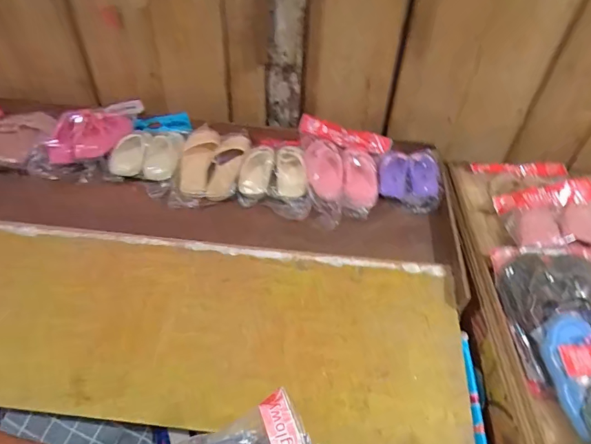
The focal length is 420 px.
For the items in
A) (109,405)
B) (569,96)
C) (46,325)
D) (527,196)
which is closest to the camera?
(109,405)

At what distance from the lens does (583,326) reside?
76.6 centimetres

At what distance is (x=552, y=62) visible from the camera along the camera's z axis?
108.7 cm

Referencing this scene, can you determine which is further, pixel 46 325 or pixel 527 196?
pixel 527 196

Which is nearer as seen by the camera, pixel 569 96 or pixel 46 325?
pixel 46 325

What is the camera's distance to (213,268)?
907 millimetres

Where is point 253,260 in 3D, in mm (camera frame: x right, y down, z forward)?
(-94, 87, 927)

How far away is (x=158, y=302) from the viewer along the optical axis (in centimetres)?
84.4

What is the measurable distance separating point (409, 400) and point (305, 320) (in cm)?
23.9

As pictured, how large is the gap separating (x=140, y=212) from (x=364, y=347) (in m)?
0.618

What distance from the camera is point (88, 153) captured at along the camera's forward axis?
3.358 feet

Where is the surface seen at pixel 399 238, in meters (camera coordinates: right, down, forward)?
(0.253, 0.041, 1.017)

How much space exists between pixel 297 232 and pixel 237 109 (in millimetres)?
451

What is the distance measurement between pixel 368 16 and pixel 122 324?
0.958 metres

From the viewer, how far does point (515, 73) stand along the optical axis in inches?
44.05

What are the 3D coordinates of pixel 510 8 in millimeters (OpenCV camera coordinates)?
(528, -522, 1022)

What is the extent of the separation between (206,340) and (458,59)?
940 millimetres

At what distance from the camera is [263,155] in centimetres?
108.9

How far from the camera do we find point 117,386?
740 millimetres

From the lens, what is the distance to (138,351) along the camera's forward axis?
778mm

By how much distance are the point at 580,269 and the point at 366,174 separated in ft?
1.754

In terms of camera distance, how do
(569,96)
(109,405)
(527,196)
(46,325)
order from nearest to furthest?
(109,405) < (46,325) < (527,196) < (569,96)

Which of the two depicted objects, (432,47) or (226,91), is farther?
(226,91)
